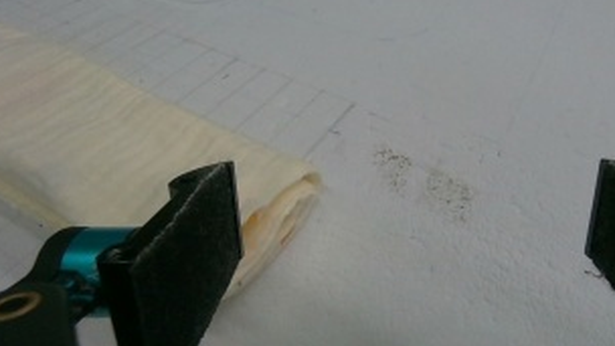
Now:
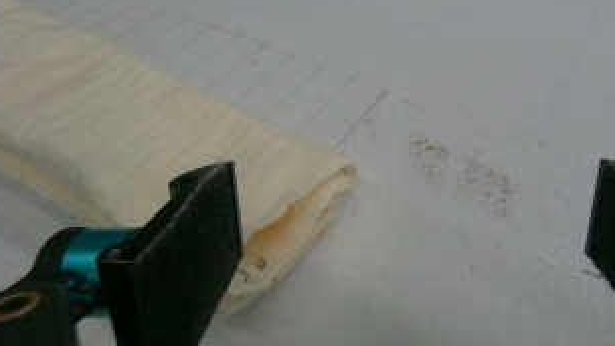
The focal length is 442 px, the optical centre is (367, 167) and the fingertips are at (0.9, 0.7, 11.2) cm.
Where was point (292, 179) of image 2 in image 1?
[255, 187]
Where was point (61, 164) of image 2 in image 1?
[27, 176]
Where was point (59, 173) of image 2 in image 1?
[25, 183]
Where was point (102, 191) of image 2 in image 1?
[68, 201]
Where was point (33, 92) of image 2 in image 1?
[3, 103]
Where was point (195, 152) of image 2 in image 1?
[161, 163]
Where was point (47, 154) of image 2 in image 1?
[13, 166]
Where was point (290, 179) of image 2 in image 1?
[253, 187]
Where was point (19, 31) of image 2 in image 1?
out of view
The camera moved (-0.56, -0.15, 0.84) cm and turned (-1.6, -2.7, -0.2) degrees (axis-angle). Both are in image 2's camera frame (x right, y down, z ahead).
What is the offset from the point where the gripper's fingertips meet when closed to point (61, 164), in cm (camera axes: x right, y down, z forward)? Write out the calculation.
Same point in image 1: (27, 176)
Lens distortion: small
Without the rotation = (27, 176) rotated by (1.6, 2.7, 0.2) degrees = (59, 162)
Shift in x = 59 − 61 = -2 px, too small to triangulate
Estimated depth ≈ 15.9 cm
Right of the camera = (x − centre x) × depth ÷ focal length = (61 − 367) × 15.9 ÷ 442 = -11.0 cm
Down from the camera = (y − centre y) × depth ÷ focal length = (164 − 167) × 15.9 ÷ 442 = -0.1 cm
From the fingertips = (right, down, depth) − fingertips = (-11.0, -0.1, 15.9) − (0.9, 0.7, 11.2) = (-11.9, -0.8, 4.7) cm
If I closed now, would that point be between the fingertips? no
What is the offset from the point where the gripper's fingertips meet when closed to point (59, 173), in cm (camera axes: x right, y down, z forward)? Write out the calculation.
Same point in image 1: (25, 183)
Lens distortion: small
Without the rotation = (25, 183) rotated by (1.6, 2.7, 0.2) degrees = (57, 169)
Shift in y = 169 − 173 = -4 px, too small to triangulate
Estimated depth ≈ 16.0 cm
Right of the camera ≈ -11.3 cm
Down from the camera ≈ 0.2 cm
From the fingertips = (right, down, depth) − fingertips = (-11.3, 0.2, 16.0) − (0.9, 0.7, 11.2) = (-12.2, -0.5, 4.8) cm
If I closed now, would that point be between the fingertips? no
